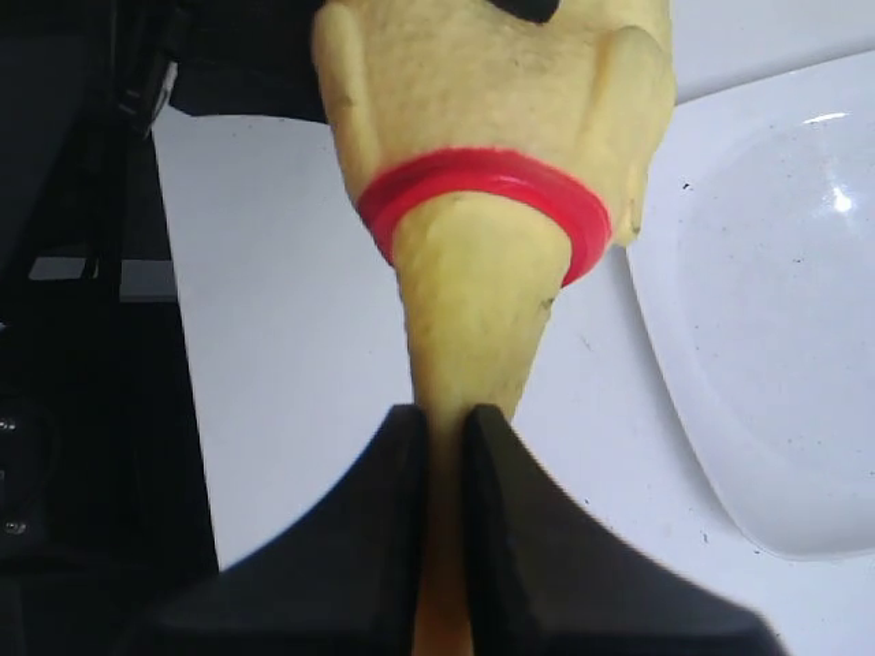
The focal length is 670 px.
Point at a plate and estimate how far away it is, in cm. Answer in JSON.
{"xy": [752, 260], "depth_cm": 35.6}
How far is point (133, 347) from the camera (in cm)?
48.8
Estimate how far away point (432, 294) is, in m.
0.131
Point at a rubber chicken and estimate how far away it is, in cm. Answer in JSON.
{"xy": [499, 123], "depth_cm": 12.9}
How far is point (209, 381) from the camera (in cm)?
37.2
